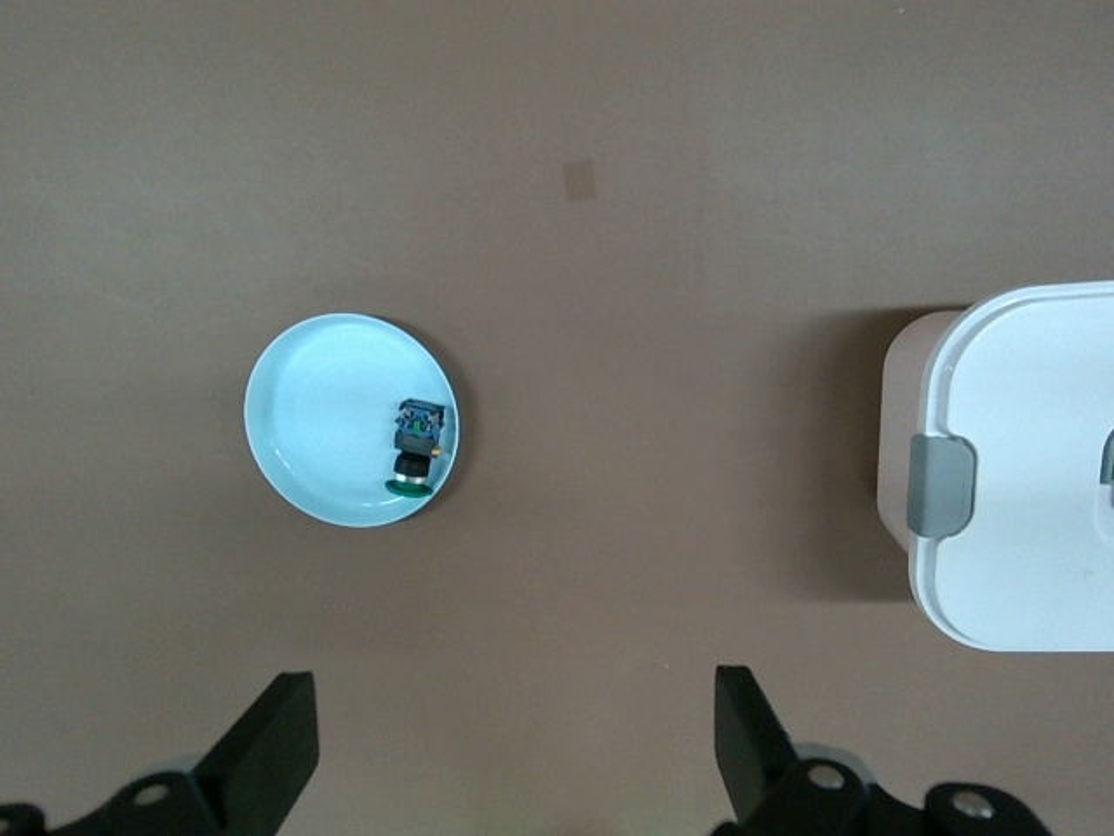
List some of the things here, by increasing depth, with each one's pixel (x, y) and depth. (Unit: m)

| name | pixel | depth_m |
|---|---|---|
| white plastic container | [996, 448] | 0.405 |
| small toy figure | [418, 422] | 0.557 |
| light blue plate | [322, 397] | 0.582 |

